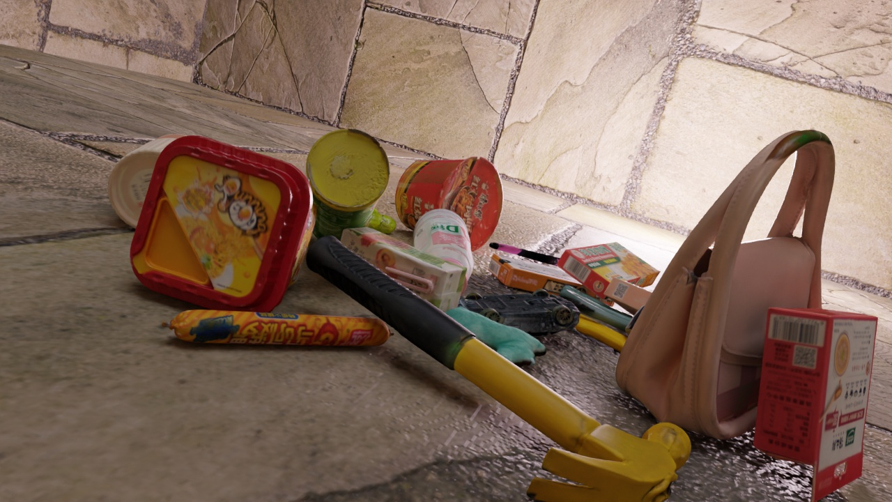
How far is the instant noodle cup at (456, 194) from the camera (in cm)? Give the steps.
Edge pixels: (394, 203), (503, 203)
Physical span ≈ 15.8 cm
Span in the image = 503 − 394 = 109 px
Focal length ≈ 640 px
Depth = focal length × physical span ÷ span in the image = 640 × 15.8 ÷ 109 = 92.8 cm
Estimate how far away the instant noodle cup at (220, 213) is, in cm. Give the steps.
Edge pixels: (143, 203), (304, 252)
Physical span ≈ 13.1 cm
Span in the image = √((304 − 143)² + (252 − 203)²) = 168 px
Depth = focal length × physical span ÷ span in the image = 640 × 13.1 ÷ 168 = 49.9 cm
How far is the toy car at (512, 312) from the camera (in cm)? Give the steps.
Edge pixels: (470, 310), (574, 304)
Physical span ≈ 9.8 cm
Span in the image = √((574 − 470)² + (310 − 304)²) = 104 px
Depth = focal length × physical span ÷ span in the image = 640 × 9.8 ÷ 104 = 60.3 cm
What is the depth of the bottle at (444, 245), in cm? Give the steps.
Edge pixels: (419, 217), (472, 270)
Physical span ≈ 8.2 cm
Span in the image = √((472 − 419)² + (270 − 217)²) = 75 px
Depth = focal length × physical span ÷ span in the image = 640 × 8.2 ÷ 75 = 70.0 cm
